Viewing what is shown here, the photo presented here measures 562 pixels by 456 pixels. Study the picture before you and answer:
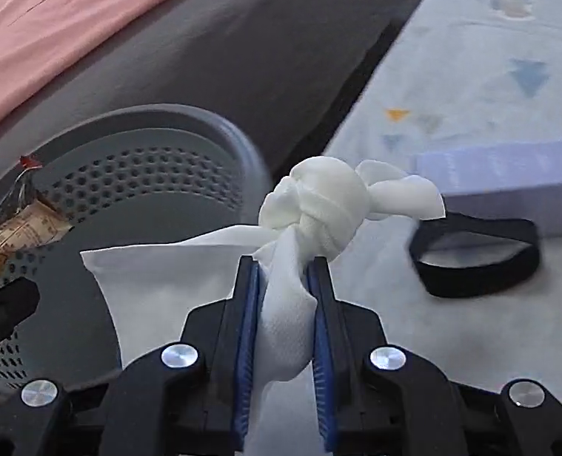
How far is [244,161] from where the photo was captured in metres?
0.285

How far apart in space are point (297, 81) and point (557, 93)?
415 millimetres

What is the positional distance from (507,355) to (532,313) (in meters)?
0.027

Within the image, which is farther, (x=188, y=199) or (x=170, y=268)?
(x=188, y=199)

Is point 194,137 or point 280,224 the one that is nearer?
point 280,224

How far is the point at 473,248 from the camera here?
0.768ft

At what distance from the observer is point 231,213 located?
1.273ft

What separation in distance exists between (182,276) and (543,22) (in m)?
0.420

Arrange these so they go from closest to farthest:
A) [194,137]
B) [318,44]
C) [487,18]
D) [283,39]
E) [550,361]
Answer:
[550,361] < [194,137] < [487,18] < [283,39] < [318,44]

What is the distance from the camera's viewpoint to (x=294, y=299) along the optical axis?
10.6 cm

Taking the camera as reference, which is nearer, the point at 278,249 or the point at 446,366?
the point at 278,249

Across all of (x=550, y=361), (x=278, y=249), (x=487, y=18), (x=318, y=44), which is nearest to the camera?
(x=278, y=249)

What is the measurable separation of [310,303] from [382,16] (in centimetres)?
87.0

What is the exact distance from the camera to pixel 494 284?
0.701 ft

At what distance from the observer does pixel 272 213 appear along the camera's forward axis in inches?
5.41

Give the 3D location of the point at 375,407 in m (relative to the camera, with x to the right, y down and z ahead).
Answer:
(0.016, 0.032, 0.074)

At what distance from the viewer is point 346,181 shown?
5.32 inches

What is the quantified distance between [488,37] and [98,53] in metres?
0.397

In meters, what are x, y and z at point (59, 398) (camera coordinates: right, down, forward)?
(-0.038, 0.031, 0.068)

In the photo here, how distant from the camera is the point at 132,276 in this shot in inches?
4.98

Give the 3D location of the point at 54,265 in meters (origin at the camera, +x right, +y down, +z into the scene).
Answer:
(-0.218, 0.043, 0.401)

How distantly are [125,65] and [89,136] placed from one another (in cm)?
11.0

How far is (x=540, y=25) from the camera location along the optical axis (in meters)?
0.354
